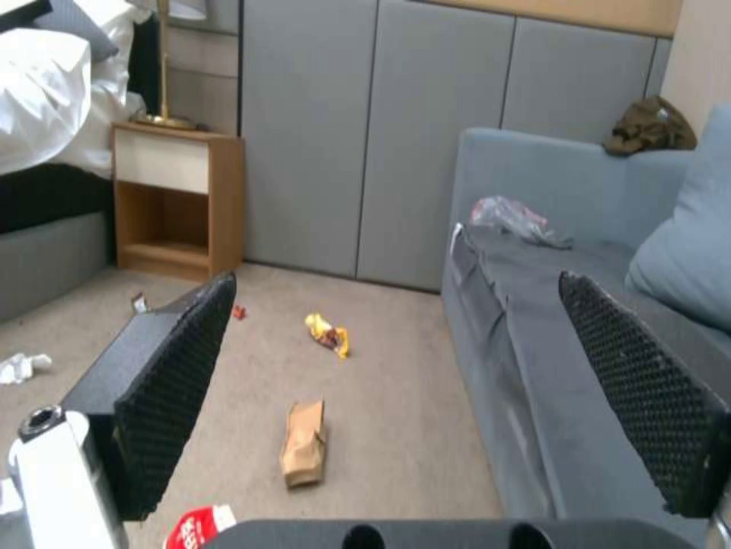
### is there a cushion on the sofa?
Yes, there's a cushion at the right side of the sofa.

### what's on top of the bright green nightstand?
The nightstand is brown wood with a pale drawer front, not bright green, and a lamp with a brass-coloured base stands on it.

### Is the paper bag at (305, 443) at less than 2 m from the camera?
yep

### Where along the depth axis is the spot at pixel (272, 285), counting from the camera? I need it in m. Leave out the unit.
1.64

### Which is nearest the camera out of the spot at pixel (300, 442) and the spot at pixel (373, 258)?
spot at pixel (300, 442)

### I need to know: is the spot at pixel (490, 479) nearer the camera than the spot at pixel (457, 318) is?
yep

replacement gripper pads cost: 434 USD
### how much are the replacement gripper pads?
The replacement gripper pads cost 434 USD.

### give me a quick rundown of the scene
It's a carpeted room with a sofa on the right, and a bed and a small wooden nightstand on the left, in front of grey wall panels. Several bits of litter are scattered across the floor. Black gripper fingers show at both sides of the view.

